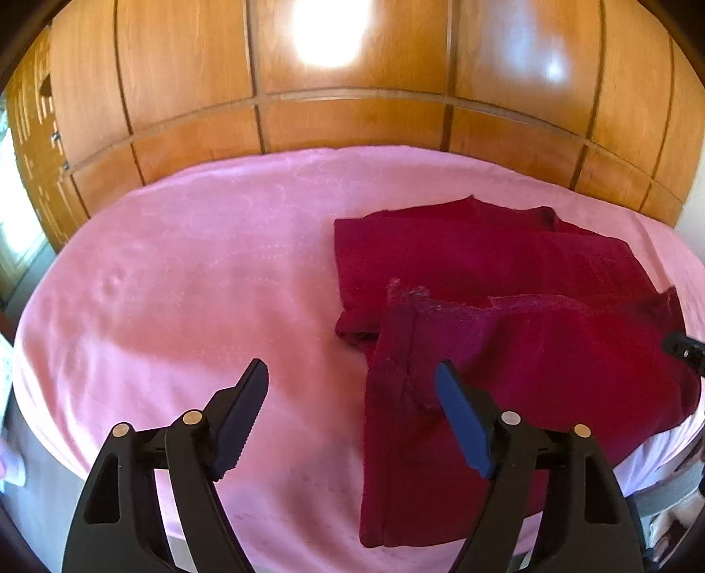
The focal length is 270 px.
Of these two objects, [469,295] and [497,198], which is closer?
[469,295]

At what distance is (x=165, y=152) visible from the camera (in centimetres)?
49.9

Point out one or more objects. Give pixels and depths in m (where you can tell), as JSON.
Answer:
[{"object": "wooden panelled wall", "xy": [352, 88], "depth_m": 0.433}, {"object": "dark red garment", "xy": [506, 335]}]

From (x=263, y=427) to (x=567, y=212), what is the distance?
0.587m

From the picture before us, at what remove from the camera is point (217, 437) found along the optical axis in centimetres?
6.4

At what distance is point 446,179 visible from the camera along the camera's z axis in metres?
0.426

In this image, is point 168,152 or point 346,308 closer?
point 346,308

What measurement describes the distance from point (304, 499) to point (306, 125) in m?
0.610

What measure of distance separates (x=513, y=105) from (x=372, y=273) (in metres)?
0.526

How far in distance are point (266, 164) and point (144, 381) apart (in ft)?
1.454

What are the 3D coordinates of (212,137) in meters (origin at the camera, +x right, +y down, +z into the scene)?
(-0.330, -0.358, 0.495)

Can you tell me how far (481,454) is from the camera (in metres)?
0.063

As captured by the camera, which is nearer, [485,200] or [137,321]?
[137,321]

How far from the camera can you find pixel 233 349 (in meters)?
0.209

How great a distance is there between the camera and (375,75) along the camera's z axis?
0.409 m

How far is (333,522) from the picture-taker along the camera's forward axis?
12.1 cm

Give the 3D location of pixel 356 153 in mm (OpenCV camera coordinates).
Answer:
(6, -270, 482)

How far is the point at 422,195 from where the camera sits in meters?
0.384
